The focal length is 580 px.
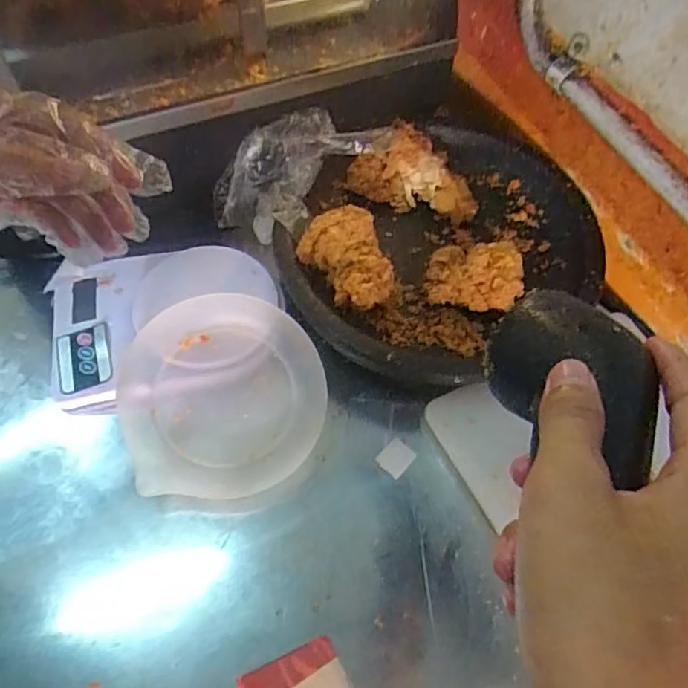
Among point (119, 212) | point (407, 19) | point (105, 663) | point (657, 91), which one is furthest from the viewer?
point (407, 19)

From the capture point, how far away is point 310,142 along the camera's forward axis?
52.6cm

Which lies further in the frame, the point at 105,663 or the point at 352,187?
the point at 352,187

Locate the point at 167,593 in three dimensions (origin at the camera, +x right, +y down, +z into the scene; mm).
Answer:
(-131, 185, 432)

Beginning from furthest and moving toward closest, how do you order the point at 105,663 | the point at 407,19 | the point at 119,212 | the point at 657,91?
the point at 407,19
the point at 657,91
the point at 105,663
the point at 119,212

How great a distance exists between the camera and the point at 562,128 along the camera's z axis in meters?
0.554

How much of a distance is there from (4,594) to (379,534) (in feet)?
0.906

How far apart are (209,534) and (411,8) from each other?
489 mm

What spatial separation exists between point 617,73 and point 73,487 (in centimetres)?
55.5

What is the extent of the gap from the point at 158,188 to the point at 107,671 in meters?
0.328

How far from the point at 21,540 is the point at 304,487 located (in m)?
0.216

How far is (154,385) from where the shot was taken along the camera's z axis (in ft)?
1.576

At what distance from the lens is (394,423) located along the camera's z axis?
0.497m

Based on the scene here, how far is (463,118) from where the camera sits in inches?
22.25

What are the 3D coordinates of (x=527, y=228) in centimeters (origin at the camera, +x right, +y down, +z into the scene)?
(17.8, -11.2, 56.0)

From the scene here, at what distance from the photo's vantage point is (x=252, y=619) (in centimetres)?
42.3

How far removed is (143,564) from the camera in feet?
1.451

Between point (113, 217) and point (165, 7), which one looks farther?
point (165, 7)

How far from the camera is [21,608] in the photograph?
1.362 ft

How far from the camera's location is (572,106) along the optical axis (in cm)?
52.4

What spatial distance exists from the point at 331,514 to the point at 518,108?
0.440 meters

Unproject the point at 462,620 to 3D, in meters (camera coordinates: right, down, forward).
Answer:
(0.085, 0.199, 0.418)

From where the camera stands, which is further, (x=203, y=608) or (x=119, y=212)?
(x=203, y=608)
